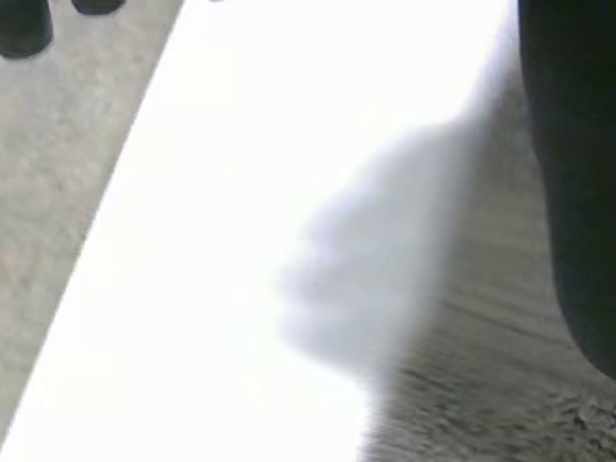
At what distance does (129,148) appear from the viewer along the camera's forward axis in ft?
1.75

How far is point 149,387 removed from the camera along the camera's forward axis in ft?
1.15

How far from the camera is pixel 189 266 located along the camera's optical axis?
365 millimetres

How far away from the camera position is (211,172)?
38.8cm

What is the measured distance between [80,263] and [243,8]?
0.720 feet

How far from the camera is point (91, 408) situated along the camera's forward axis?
0.40m

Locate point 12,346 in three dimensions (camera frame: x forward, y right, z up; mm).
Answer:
(522, -217, -84)

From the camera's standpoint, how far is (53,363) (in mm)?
491

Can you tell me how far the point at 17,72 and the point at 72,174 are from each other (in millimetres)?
81

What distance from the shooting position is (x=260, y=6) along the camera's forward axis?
1.390 feet

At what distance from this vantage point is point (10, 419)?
0.52 metres

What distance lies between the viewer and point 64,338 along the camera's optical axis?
1.617ft

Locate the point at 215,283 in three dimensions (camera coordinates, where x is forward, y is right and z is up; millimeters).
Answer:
(334, -42, -24)

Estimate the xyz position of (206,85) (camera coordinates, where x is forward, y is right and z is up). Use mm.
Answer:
(449, -62, 88)
